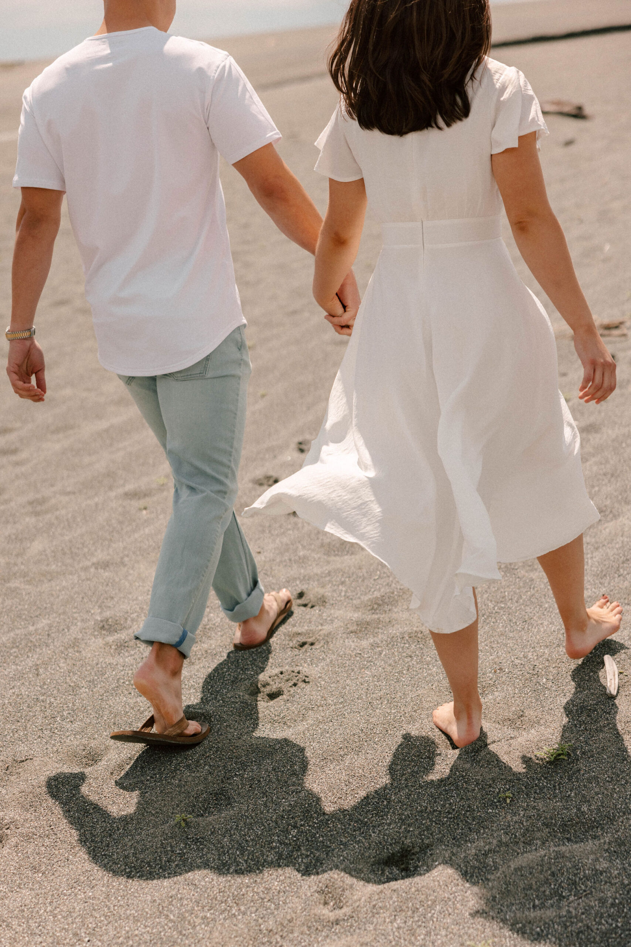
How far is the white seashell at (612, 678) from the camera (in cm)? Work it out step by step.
Edges: (610, 655), (613, 696)
Actual size: about 9.0 cm
Size in pixels = sqrt((613 - 610)^2 + (696 - 655)^2) = 41 px
Focal length: about 2310 px
Depth = focal length * actual size / size in pixels = 2310 * 9.0 / 41 = 507.1 cm
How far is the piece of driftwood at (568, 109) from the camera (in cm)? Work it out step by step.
Edges: (540, 105), (585, 111)
Actual size: about 34.0 cm
Size in pixels = sqrt((585 - 540)^2 + (111 - 105)^2) = 45 px
Depth = focal length * actual size / size in pixels = 2310 * 34.0 / 45 = 1745.3 cm
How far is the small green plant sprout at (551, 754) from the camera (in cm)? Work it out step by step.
Edges: (535, 756), (572, 745)
Actual size: about 8.2 cm
Size in pixels = sqrt((572 - 535)^2 + (756 - 745)^2) = 39 px
Depth = focal length * actual size / size in pixels = 2310 * 8.2 / 39 = 485.7 cm
